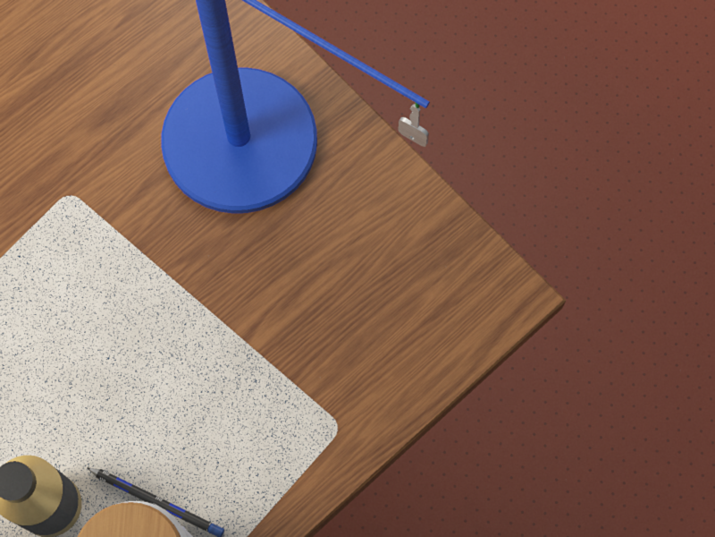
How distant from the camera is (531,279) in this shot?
1176 mm

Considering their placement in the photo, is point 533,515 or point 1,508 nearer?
point 1,508

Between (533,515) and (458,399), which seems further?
(533,515)

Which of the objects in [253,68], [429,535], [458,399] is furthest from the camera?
[429,535]

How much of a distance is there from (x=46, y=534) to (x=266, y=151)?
390mm

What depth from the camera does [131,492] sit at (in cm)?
110.7

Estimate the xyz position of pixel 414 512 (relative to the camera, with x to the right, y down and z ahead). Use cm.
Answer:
(7.8, 33.7, 180.4)

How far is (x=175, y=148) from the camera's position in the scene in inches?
47.33

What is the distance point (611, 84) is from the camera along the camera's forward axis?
2.012m

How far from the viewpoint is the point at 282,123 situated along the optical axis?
121.0 cm

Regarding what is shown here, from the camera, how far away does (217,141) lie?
1204 millimetres

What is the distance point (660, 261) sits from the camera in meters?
1.920

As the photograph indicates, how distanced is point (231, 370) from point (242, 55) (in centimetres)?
30.9

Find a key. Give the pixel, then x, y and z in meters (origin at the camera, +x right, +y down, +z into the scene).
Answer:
[414, 128], at (0.041, -0.102, 0.947)

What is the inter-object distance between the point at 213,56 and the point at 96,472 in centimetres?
36.6

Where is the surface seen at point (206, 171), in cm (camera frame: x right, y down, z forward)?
(-13.8, -8.9, 119.5)

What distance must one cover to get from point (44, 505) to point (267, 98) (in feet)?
1.406

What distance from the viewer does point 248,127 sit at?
118.2 cm
